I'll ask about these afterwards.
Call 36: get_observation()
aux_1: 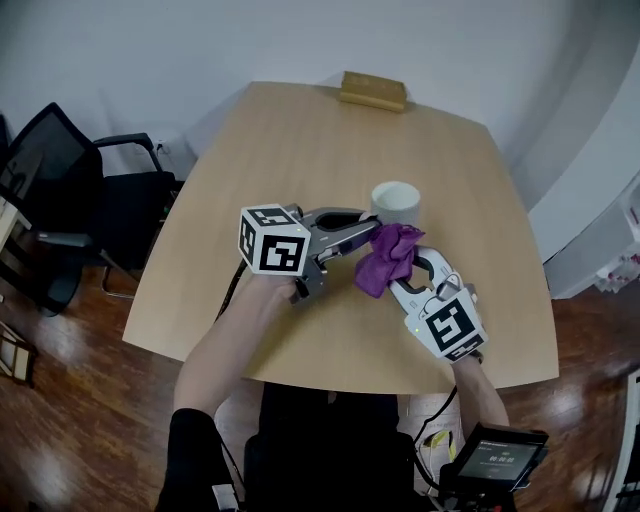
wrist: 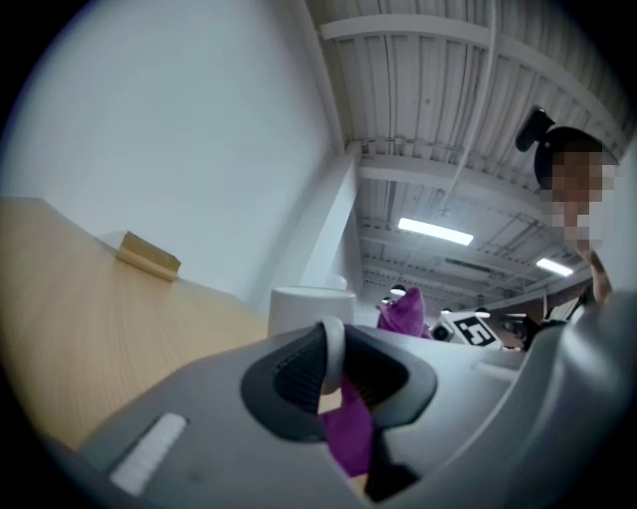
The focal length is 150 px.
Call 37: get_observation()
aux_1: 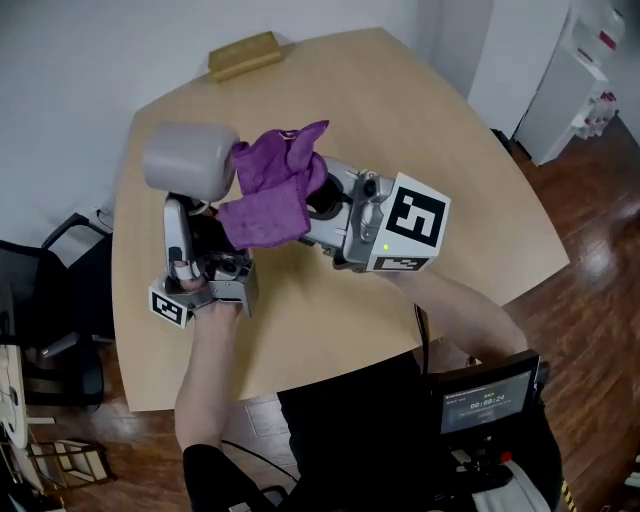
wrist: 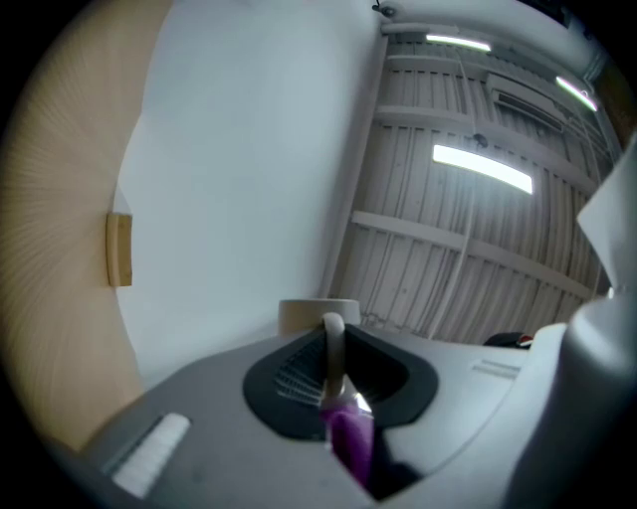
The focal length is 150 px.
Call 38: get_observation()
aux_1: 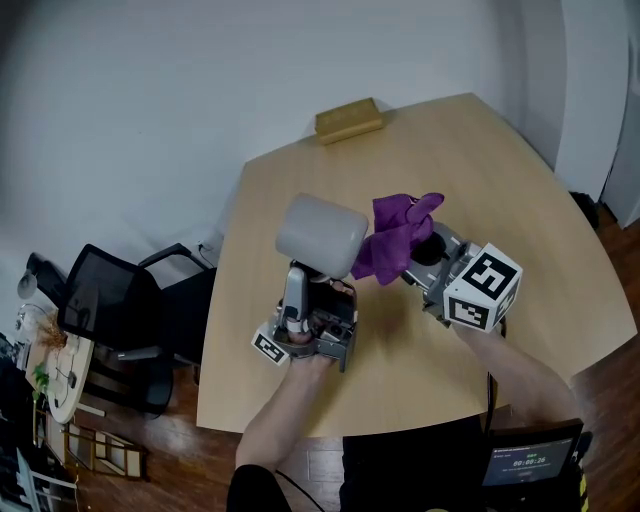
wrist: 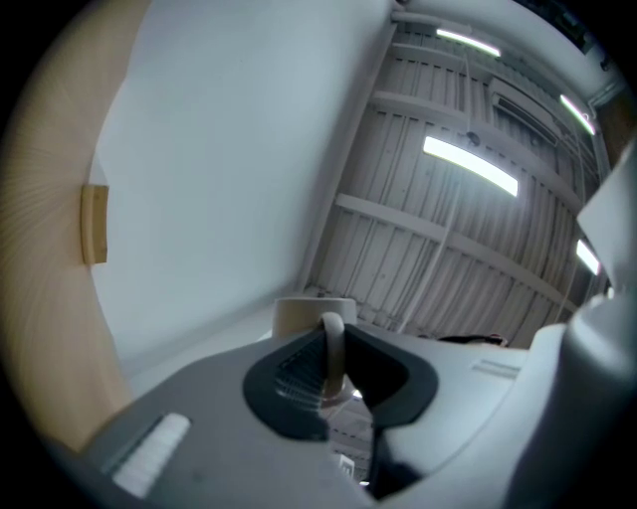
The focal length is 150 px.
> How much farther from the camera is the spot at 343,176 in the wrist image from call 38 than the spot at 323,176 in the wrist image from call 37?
0.39 m
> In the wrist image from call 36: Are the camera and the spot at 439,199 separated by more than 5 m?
No
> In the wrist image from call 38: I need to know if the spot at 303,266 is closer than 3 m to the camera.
Yes
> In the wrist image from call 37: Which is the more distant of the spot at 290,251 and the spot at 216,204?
The spot at 290,251
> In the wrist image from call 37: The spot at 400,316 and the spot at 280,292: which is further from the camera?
The spot at 400,316
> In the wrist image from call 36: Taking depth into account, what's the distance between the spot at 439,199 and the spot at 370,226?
1.55 m
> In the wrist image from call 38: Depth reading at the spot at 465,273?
1.51 m
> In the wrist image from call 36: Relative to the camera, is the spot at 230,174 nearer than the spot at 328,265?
Yes
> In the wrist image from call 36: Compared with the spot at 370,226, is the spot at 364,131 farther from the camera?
No
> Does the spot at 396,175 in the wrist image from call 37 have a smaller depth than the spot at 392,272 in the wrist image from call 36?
Yes
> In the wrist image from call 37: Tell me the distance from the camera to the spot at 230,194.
0.66 m
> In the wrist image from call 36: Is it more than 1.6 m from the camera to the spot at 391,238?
Yes
